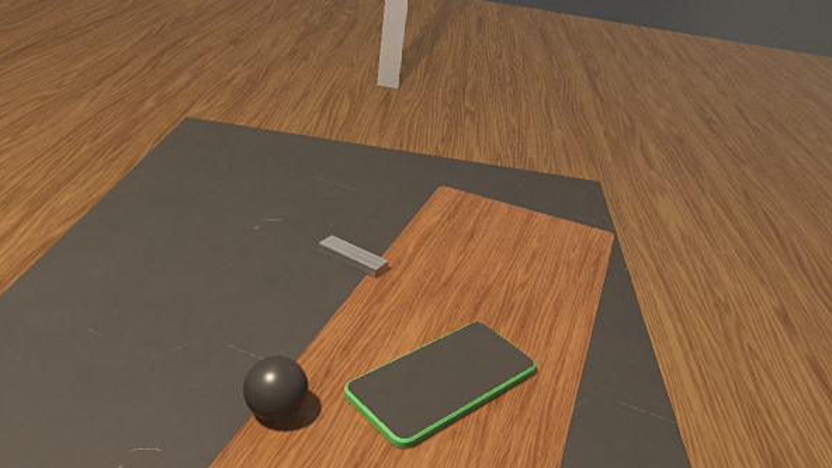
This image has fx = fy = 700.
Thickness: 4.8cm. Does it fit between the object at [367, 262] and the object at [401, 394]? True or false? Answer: True
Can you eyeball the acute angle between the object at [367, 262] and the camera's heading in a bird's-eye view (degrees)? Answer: 62
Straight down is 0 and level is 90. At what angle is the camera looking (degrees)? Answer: 60
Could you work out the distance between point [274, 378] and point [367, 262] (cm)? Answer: 20.5
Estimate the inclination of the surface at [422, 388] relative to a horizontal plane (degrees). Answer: 0
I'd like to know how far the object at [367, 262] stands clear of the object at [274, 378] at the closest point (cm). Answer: 16.3
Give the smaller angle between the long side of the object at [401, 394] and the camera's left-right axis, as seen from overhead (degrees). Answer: 41
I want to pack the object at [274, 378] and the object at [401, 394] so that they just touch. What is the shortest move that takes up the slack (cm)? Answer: 3.0
